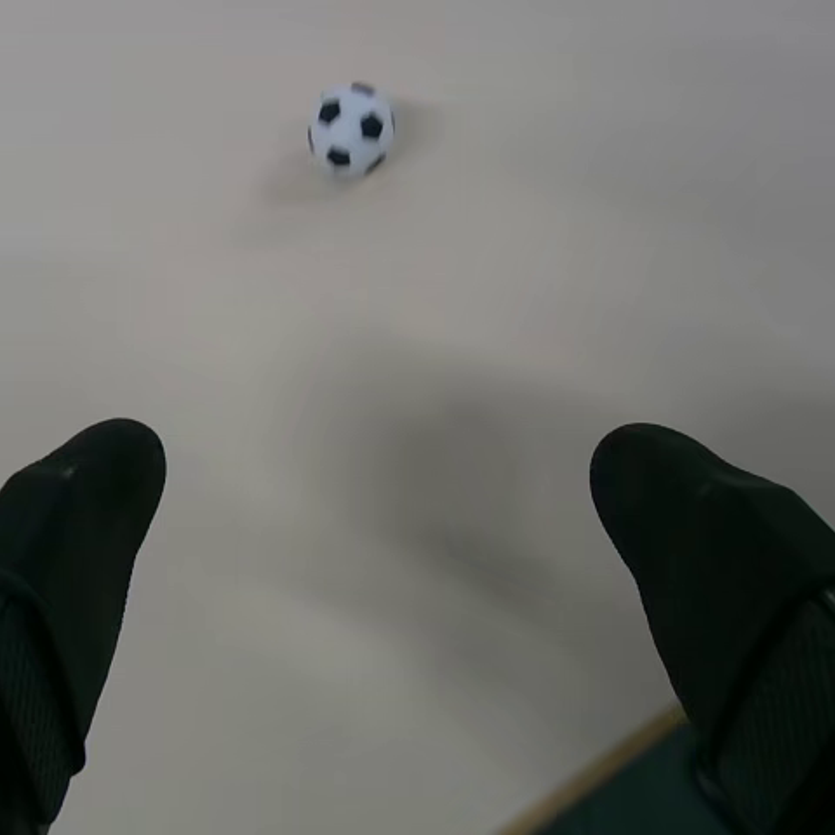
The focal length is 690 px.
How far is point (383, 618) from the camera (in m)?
0.120
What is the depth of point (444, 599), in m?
0.120
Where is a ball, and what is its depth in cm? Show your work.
Position in the image: (354, 129)
Edges: (315, 109), (389, 152)
Span in pixels = √((389 - 315)² + (152 - 109)²) = 86 px
Actual span ≈ 2.4 cm
Distance from the camera = focal length × actual span / span in pixels = 690 × 2.4 / 86 = 19.3 cm
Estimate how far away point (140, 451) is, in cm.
9.7
